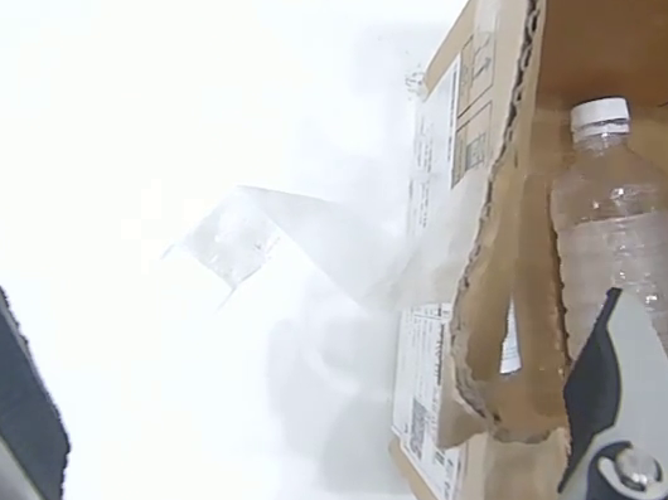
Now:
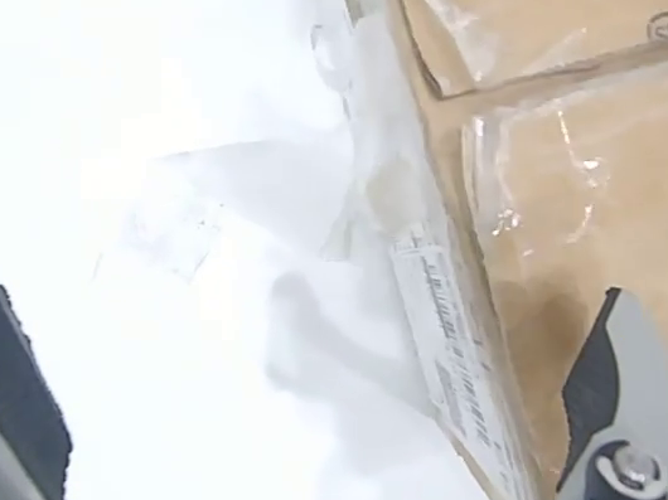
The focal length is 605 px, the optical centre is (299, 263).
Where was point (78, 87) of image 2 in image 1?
[197, 109]
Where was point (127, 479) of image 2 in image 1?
[132, 428]
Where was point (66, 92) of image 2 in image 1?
[186, 109]
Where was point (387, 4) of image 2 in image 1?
[478, 180]
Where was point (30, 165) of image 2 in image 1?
[139, 156]
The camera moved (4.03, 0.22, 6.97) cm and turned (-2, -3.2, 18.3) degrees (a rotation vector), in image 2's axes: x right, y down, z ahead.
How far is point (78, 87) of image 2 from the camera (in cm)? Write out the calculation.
In image 1: (197, 109)
Lens distortion: small
With the camera's turn undone = (197, 109) rotated by (2, 3.2, -18.3) degrees = (184, 123)
Parallax in x = 184 − 78 = 106 px
Pixels from centre = 184 − 299 = -115 px
Depth = (focal length × move right − pixels from centre × move ahead) ÷ parallax = (605 × 4.03 − (-115) × 6.97) ÷ 106 = (2438.15 − (-801.55)) ÷ 106 = 3239.7 ÷ 106 = 30.6 cm
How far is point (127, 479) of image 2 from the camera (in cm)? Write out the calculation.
In image 1: (132, 428)
Lens distortion: small
With the camera's turn undone = (132, 428) rotated by (2, 3.2, -18.3) degrees = (224, 442)
Parallax in x = 224 − 127 = 97 px
Pixels from centre = 224 − 299 = -75 px
Depth = (focal length × move right − pixels from centre × move ahead) ÷ parallax = (605 × 4.03 − (-75) × 6.97) ÷ 97 = (2438.15 − (-522.75)) ÷ 97 = 2960.9 ÷ 97 = 30.5 cm
